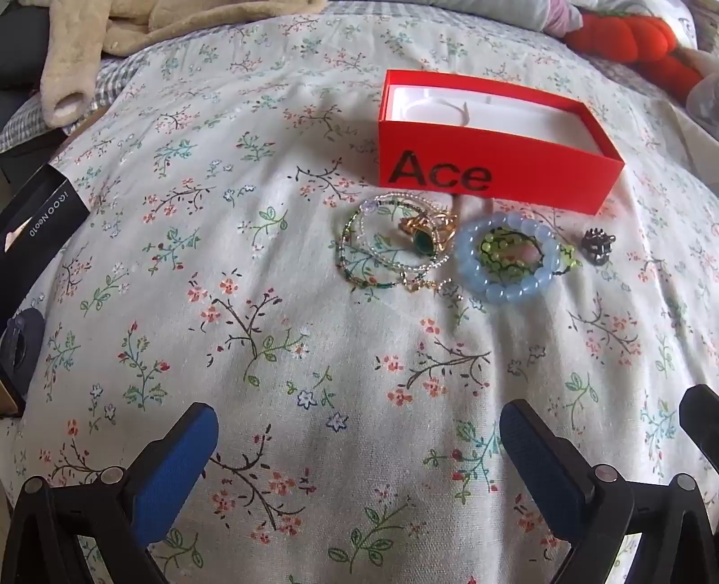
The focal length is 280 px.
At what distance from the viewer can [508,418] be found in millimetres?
101

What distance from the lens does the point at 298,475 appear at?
5.17 inches

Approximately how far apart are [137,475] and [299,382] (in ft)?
0.322

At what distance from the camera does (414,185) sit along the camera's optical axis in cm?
22.6

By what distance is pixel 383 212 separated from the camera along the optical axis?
0.707ft

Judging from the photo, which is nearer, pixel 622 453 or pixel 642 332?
pixel 622 453

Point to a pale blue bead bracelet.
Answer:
(508, 260)

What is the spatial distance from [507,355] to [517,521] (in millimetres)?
87

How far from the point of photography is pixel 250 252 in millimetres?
197

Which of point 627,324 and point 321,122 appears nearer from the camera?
point 627,324

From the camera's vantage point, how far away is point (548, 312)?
16.8 centimetres

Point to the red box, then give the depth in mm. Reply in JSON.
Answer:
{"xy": [494, 175], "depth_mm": 205}

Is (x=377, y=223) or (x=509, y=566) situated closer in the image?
(x=509, y=566)

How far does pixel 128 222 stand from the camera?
0.209 metres

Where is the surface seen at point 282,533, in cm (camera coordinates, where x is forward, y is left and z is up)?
(11.7, 3.4, -10.2)

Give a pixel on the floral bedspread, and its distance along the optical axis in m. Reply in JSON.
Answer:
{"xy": [279, 341], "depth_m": 0.166}

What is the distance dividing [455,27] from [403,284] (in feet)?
1.631

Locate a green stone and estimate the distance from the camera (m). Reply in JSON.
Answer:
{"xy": [425, 236], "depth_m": 0.196}

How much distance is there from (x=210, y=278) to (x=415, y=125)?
0.513ft

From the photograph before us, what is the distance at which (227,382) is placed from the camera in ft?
0.501

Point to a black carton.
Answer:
(32, 234)

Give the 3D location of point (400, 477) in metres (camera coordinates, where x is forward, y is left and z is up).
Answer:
(0.130, -0.017, -0.077)
